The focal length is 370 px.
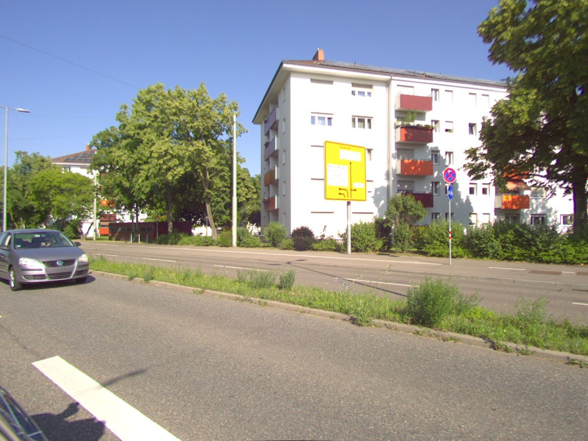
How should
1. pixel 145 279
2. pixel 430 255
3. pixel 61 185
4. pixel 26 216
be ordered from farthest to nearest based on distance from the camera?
pixel 26 216
pixel 61 185
pixel 430 255
pixel 145 279

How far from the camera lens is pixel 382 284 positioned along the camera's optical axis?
10.4 metres

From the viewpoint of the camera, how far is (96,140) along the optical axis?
3871cm

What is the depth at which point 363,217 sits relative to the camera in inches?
1216

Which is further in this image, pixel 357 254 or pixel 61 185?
pixel 61 185

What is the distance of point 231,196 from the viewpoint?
29.3m

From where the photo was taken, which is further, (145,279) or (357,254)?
(357,254)

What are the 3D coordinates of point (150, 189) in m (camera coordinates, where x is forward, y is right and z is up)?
(29.75, -11.59, 2.48)

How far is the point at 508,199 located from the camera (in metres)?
32.7

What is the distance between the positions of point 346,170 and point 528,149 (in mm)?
9548

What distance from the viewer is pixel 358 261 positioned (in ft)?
55.6

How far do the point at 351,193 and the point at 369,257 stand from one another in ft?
11.0

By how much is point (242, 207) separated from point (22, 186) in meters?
44.2

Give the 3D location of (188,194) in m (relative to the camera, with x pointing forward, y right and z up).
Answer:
(34.03, -9.77, 2.34)

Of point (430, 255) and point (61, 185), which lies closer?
point (430, 255)

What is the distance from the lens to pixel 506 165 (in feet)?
65.5

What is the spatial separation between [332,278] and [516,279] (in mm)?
5523

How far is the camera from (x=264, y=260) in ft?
60.4

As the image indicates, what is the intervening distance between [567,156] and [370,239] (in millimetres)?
12698

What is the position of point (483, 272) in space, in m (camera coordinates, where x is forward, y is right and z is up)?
(12.69, 6.58, -1.75)

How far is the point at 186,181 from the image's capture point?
34424mm

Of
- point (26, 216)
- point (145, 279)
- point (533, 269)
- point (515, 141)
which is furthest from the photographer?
point (26, 216)

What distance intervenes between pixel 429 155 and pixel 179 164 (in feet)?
68.1
